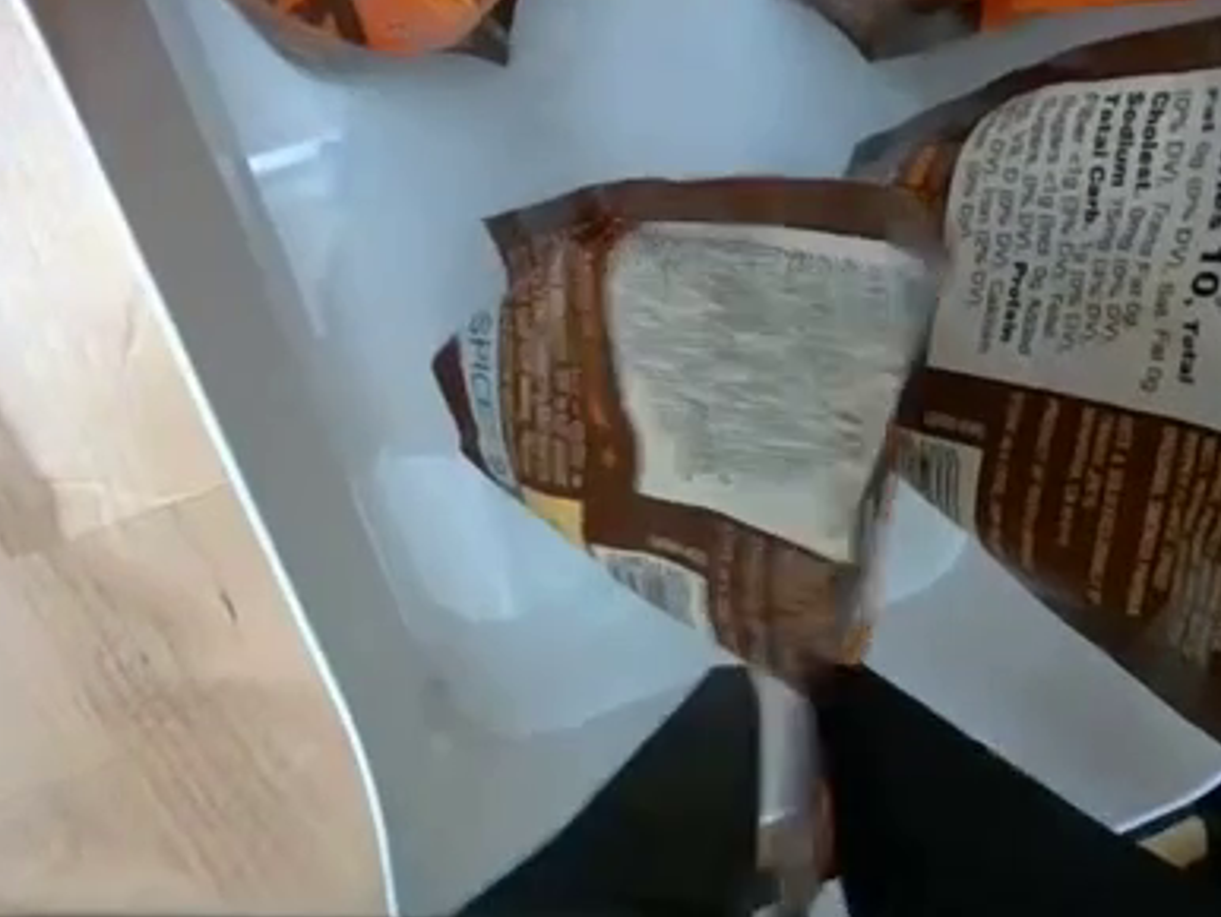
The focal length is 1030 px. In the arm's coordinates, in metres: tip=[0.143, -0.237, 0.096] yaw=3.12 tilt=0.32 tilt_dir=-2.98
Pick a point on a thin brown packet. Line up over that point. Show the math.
Thin brown packet: at (716, 381)
Where the gripper would land: (588, 506)
Error right in the image ≈ -0.009 m (measured parallel to the ground, though from here the point appears right of the landing spot)
Error up in the image ≈ 0.038 m
Image right, in the arm's axes = (cos(yaw), sin(yaw)) = (cos(3.12), sin(3.12)) = (-1.000, 0.022)
Image up, in the arm's axes = (-sin(yaw), cos(yaw)) = (-0.022, -1.000)
Move = error right × image right + error up × image up = -0.009 × (-1.000, 0.022) + 0.038 × (-0.022, -1.000) = (0.008, -0.038) m
Goal = tip + move = (0.143, -0.237) + (0.008, -0.038) = (0.151, -0.275) m
Length of the move = √(0.008² + (-0.038)²) = 0.039 m
Lined up before the move (within 0.02 m)? 0.039 ≥ 0.02, so no
